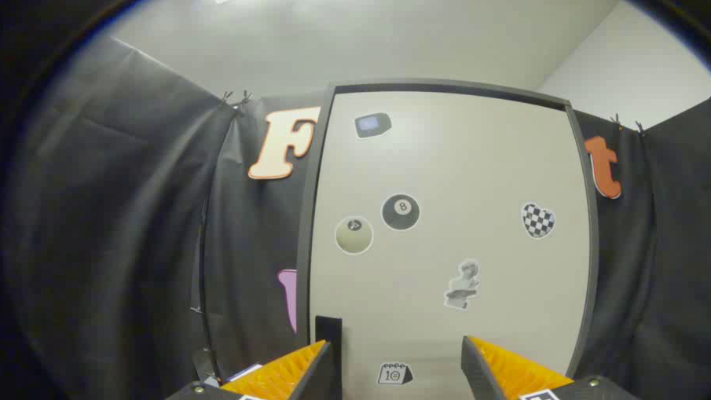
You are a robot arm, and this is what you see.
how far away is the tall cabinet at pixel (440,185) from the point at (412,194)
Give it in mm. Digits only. 33
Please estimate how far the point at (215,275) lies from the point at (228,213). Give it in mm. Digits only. 250
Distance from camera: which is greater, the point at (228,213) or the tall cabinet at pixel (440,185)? point at (228,213)
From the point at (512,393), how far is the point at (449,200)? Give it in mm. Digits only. 221
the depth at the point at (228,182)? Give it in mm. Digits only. 853
